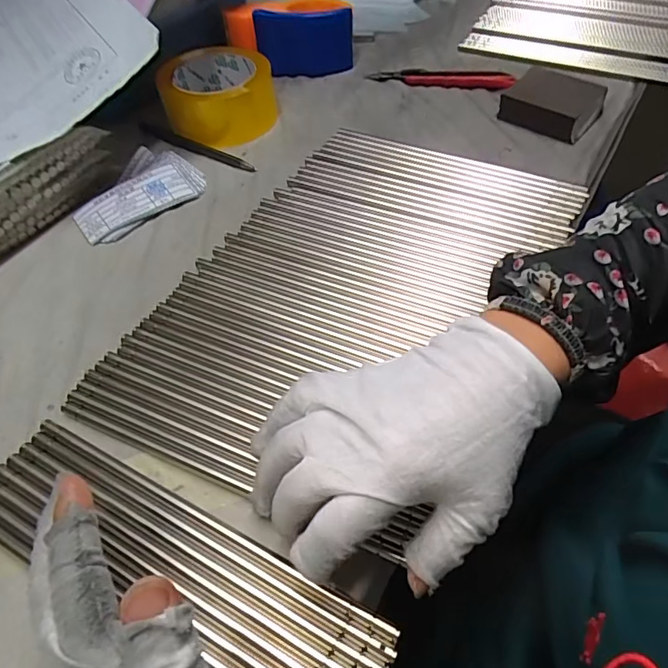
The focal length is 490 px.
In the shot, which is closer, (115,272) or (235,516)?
(235,516)

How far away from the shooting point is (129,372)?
313 millimetres

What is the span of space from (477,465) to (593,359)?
78mm

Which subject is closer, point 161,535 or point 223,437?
point 161,535

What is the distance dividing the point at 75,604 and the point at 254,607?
0.09m

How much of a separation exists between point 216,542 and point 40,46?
43.4 centimetres

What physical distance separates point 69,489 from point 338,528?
0.11 m

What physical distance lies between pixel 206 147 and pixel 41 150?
0.444ft

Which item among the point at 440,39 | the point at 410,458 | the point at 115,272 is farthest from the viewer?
the point at 440,39

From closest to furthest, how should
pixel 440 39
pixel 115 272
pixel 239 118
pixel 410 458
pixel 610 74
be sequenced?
pixel 410 458
pixel 115 272
pixel 239 118
pixel 610 74
pixel 440 39

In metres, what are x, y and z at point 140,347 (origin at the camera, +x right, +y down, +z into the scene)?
(-0.127, 0.009, 0.324)

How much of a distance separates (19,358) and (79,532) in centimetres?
18.8

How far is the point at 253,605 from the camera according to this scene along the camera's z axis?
228mm

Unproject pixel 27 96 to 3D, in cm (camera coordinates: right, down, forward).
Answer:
(-24.2, -18.7, 39.6)

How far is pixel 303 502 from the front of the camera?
8.27 inches

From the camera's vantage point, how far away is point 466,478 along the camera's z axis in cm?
20.2

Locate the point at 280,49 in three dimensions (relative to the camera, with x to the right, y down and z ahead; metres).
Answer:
(-0.056, -0.302, 0.526)

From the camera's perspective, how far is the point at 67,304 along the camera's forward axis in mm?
354

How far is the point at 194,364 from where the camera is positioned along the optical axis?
0.31 meters

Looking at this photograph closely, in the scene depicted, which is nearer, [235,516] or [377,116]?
[235,516]

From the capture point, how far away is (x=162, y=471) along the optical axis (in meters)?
0.28

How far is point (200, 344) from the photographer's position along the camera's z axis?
323mm

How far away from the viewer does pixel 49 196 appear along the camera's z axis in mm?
400
